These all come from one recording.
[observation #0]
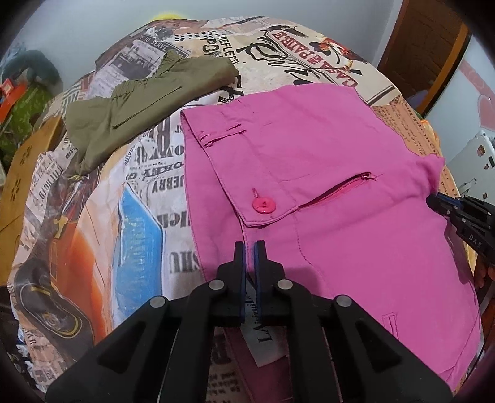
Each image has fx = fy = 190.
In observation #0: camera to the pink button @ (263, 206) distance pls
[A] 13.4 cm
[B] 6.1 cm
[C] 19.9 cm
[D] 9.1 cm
[A]
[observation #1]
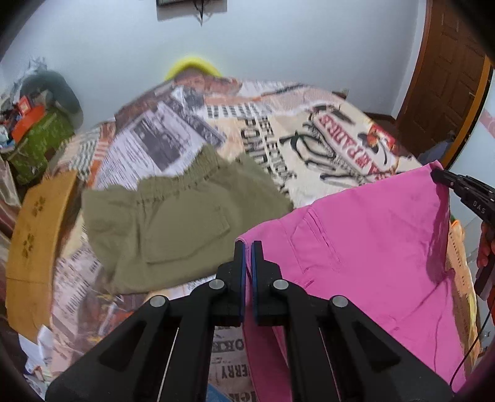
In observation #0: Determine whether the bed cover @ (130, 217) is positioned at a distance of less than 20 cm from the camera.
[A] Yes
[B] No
[A]
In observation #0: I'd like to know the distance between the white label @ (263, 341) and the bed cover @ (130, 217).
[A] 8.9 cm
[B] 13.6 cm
[B]
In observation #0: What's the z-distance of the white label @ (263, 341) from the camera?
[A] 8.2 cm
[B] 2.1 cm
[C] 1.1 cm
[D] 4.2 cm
[A]
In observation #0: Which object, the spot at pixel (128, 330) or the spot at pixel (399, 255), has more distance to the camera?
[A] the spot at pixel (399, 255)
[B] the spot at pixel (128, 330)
[A]
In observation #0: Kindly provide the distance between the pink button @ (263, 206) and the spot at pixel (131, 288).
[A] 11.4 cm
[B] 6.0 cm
[A]
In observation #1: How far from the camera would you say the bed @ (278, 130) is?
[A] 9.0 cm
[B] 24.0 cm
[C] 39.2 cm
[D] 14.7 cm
[C]
